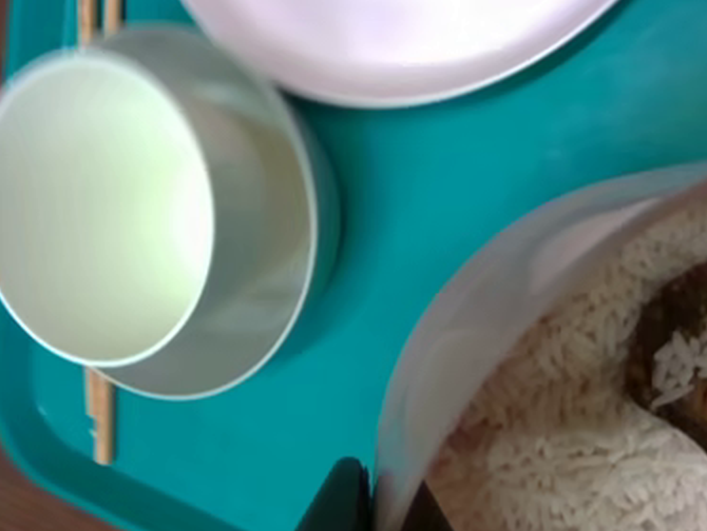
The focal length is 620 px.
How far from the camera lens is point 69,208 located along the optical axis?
18.7 cm

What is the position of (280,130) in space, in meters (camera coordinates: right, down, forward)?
(-0.022, -0.040, 0.186)

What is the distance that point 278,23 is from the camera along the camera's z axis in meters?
0.22

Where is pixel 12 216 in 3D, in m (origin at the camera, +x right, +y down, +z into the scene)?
(-0.096, -0.014, 0.176)

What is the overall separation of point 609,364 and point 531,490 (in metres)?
0.03

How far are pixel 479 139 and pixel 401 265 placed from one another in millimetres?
52

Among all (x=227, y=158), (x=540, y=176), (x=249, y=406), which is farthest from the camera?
(x=249, y=406)

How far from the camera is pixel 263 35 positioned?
0.22m

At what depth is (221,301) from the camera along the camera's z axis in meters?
0.17

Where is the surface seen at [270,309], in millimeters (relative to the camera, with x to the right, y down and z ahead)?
(-25, 14, 193)

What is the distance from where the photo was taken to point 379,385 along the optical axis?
9.22 inches

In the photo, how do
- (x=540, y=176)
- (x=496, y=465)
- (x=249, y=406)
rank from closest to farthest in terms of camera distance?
1. (x=496, y=465)
2. (x=540, y=176)
3. (x=249, y=406)

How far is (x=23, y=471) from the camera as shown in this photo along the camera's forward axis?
28.5cm

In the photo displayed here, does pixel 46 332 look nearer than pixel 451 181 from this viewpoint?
Yes

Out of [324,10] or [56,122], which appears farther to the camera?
[324,10]

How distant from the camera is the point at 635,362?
0.337 ft

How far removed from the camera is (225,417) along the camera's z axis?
263 mm

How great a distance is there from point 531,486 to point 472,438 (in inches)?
0.56

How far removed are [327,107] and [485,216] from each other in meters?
0.07

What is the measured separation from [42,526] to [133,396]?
10.0 cm

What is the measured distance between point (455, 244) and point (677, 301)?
118mm

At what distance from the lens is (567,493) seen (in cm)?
10.5

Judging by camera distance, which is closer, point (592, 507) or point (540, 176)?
point (592, 507)
